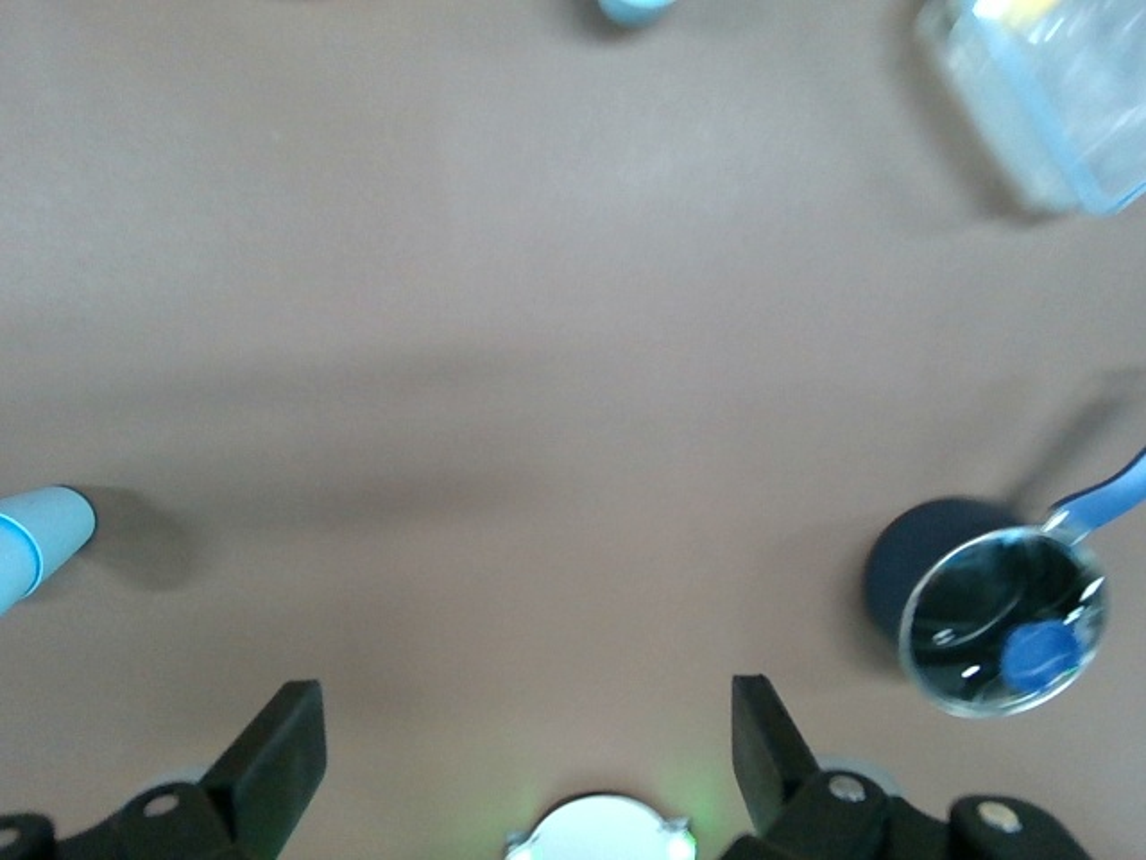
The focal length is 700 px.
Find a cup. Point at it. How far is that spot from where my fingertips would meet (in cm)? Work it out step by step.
Where the fingertips would meet: at (531, 685), depth ≈ 16.4 cm
Cup: at (989, 601), depth ≈ 57.0 cm
Ahead = object depth - fingertip depth = 57.0 - 16.4 = 40.6 cm
Right of the fingertips ≈ 35.2 cm
Down from the fingertips ≈ 8.0 cm
Distance = sqrt(ahead^2 + right^2 + down^2) = sqrt(40.6^2 + 35.2^2 + 8.0^2) = 54.3 cm
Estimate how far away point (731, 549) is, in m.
0.624
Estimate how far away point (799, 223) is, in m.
0.550
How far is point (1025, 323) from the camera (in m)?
0.575
